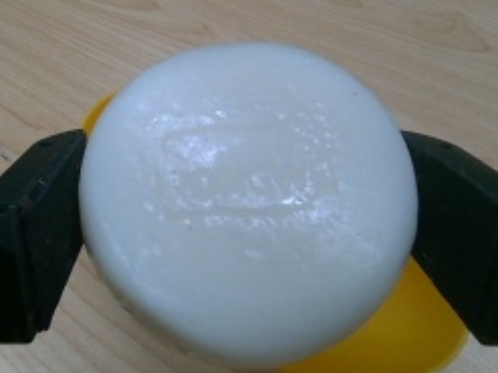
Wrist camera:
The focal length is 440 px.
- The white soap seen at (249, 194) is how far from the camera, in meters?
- 0.075 meters.
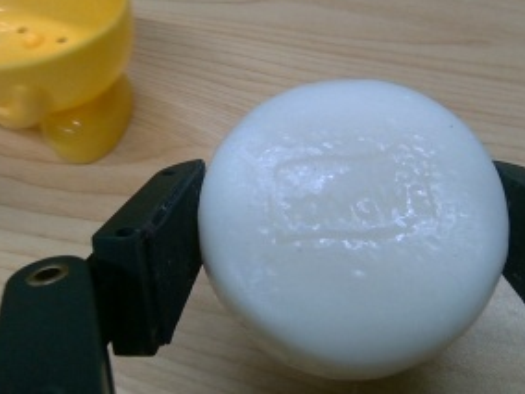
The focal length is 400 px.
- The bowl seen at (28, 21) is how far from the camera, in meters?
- 0.170 meters.
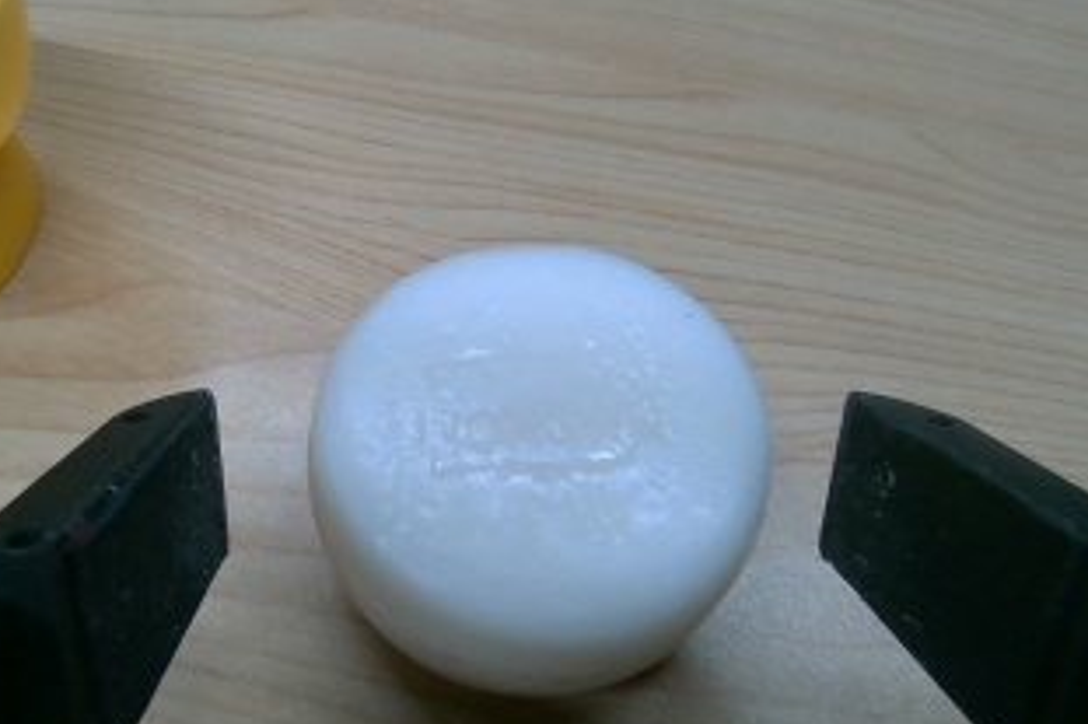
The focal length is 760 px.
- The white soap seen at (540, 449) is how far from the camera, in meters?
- 0.099 meters.
